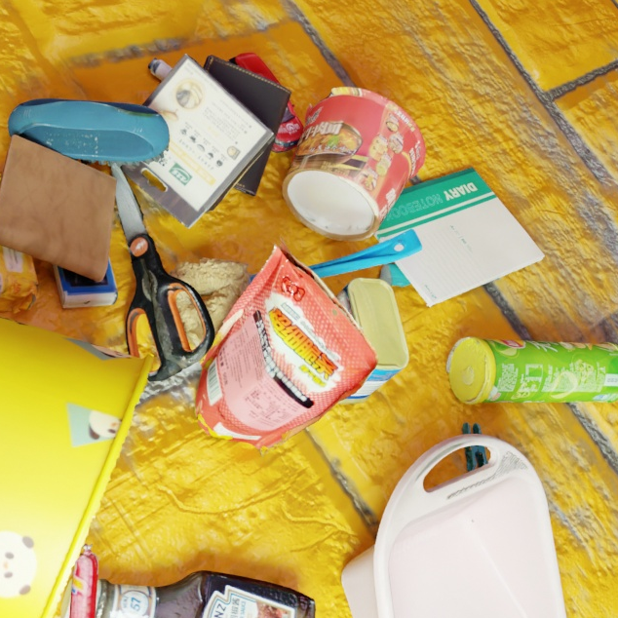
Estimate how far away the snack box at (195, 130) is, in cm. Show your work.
Opposite edges: (262, 77), (160, 207)
True size ≈ 16.1 cm
Size in pixels = √((262 − 160)² + (207 − 77)²) = 165 px
Focal length ≈ 890 px
Distance = focal length × true size ÷ size in pixels = 890 × 16.1 ÷ 165 = 86.8 cm
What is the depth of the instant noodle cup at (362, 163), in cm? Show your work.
Opposite edges: (392, 101), (305, 224)
True size ≈ 16.0 cm
Size in pixels = √((392 − 305)² + (224 − 101)²) = 151 px
Distance = focal length × true size ÷ size in pixels = 890 × 16.0 ÷ 151 = 94.3 cm
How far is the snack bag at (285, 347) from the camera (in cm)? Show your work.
Opposite edges: (323, 281), (214, 436)
True size ≈ 15.7 cm
Size in pixels = √((323 − 214)² + (436 − 281)²) = 189 px
Distance = focal length × true size ÷ size in pixels = 890 × 15.7 ÷ 189 = 73.9 cm
